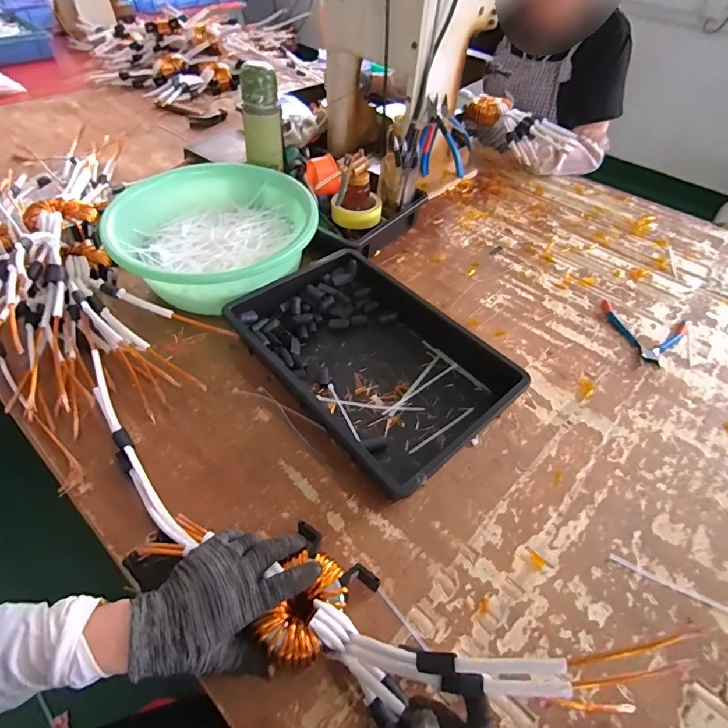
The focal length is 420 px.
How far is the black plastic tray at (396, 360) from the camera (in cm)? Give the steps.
Opposite edges: (300, 269), (465, 444)
True span ≈ 33.9 cm
Span in the image = √((465 − 300)² + (444 − 269)²) = 241 px
Depth = focal length × true span / span in the image = 420 × 33.9 / 241 = 59.1 cm
